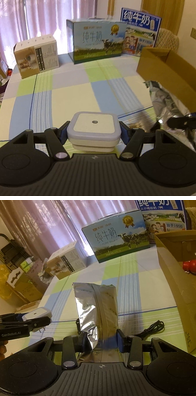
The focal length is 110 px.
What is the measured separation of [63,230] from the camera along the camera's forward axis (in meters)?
1.28

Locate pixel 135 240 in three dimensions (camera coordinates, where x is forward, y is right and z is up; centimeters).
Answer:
(45.5, 17.2, 26.7)

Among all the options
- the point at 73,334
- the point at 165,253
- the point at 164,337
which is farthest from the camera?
the point at 73,334

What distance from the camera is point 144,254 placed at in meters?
0.46

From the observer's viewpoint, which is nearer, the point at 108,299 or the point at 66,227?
the point at 108,299

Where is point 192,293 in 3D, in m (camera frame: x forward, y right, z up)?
(0.128, 0.145, 0.010)

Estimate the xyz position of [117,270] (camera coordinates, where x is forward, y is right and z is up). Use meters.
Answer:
(0.455, 0.078, 0.116)

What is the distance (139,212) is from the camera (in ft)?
1.15

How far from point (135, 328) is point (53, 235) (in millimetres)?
1620

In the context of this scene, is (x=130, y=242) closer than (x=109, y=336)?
No

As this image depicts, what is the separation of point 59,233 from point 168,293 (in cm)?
154.5

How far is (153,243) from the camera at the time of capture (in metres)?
0.49

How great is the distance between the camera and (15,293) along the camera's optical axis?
1.20 metres

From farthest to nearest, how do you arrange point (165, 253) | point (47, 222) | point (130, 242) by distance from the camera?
1. point (47, 222)
2. point (130, 242)
3. point (165, 253)

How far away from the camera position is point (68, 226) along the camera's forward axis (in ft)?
4.01

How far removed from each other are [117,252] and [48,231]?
4.364 ft

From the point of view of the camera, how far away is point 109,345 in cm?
12.0

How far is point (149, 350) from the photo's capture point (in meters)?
0.08

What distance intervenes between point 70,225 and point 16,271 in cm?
96.3

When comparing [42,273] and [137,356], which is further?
[42,273]

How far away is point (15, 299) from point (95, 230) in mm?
1521

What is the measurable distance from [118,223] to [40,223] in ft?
4.61

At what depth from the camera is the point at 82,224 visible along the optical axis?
1217 millimetres
